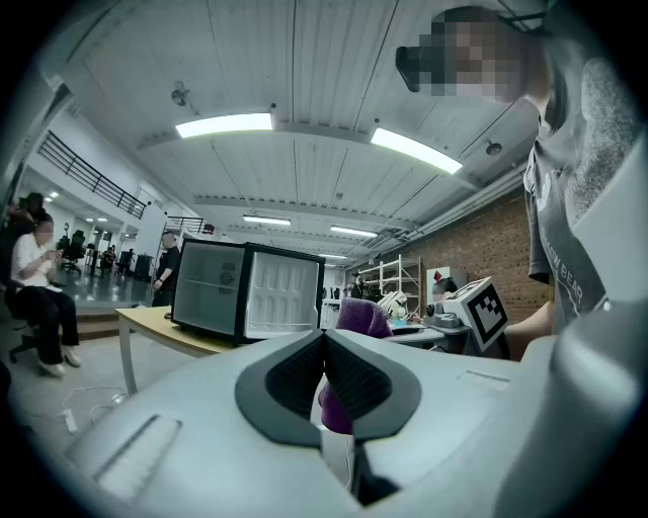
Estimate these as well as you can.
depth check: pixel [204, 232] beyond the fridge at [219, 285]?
Yes
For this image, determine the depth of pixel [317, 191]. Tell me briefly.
Roughly 9.2 ft from the viewpoint.
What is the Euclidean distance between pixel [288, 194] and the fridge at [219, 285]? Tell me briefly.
About 8.5 ft.
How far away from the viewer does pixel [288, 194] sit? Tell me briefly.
Roughly 9.7 ft from the viewpoint.
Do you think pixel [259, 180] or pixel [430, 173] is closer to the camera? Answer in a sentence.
Pixel [430, 173] is the nearer one.
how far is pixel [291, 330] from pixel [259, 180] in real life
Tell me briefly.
Close to 9.0 ft.
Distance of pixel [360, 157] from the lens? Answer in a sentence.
The camera is 6.2 ft from pixel [360, 157].
